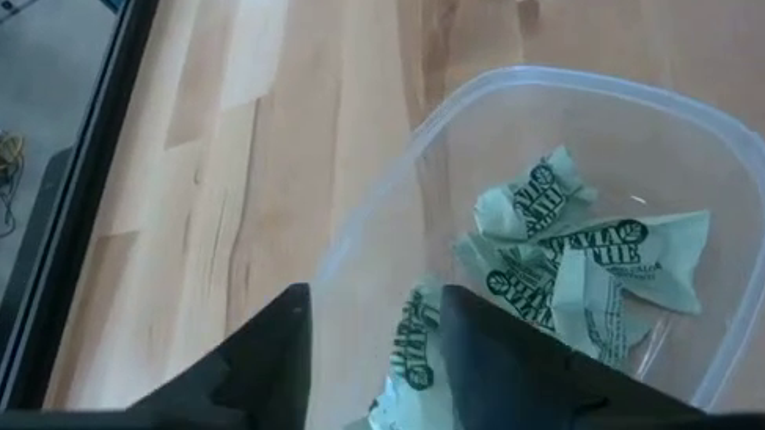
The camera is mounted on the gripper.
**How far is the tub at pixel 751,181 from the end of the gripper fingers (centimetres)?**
12.3 cm in a straight line.

